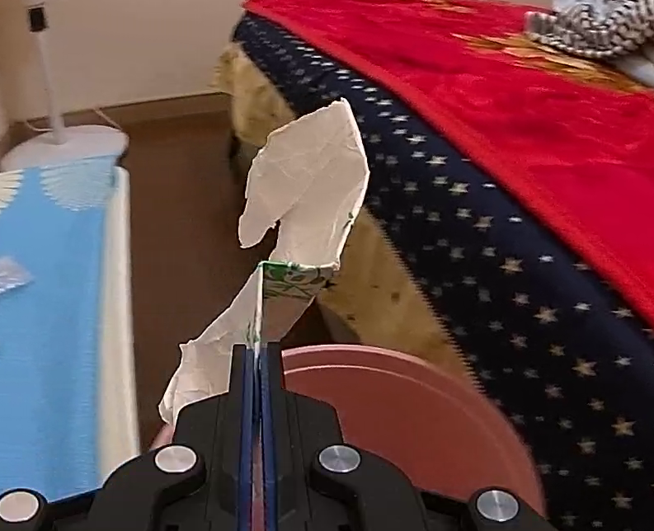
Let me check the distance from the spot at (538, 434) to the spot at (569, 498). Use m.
0.049 metres

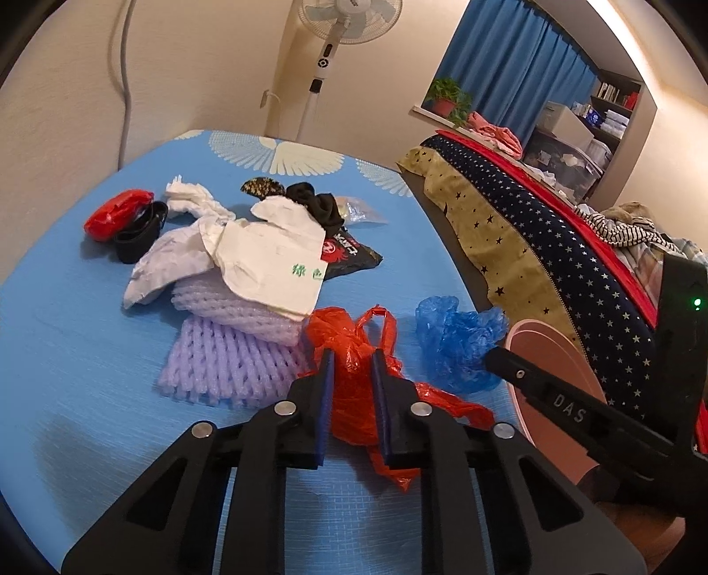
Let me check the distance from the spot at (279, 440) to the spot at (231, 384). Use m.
0.082 metres

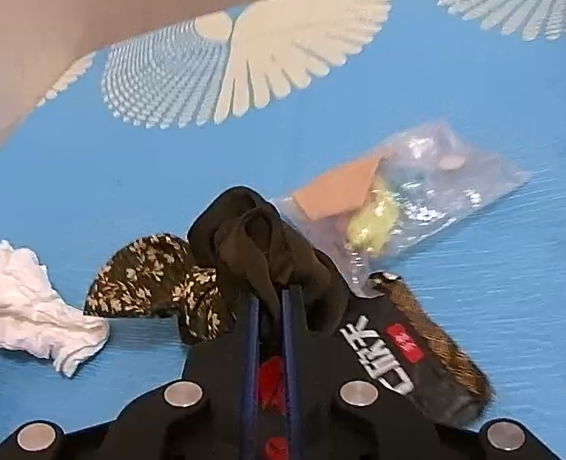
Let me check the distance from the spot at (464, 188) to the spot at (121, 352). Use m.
0.163 metres

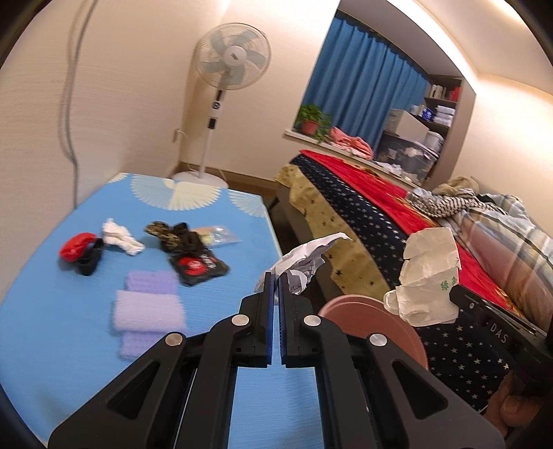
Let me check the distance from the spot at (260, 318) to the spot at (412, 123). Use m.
2.775 metres

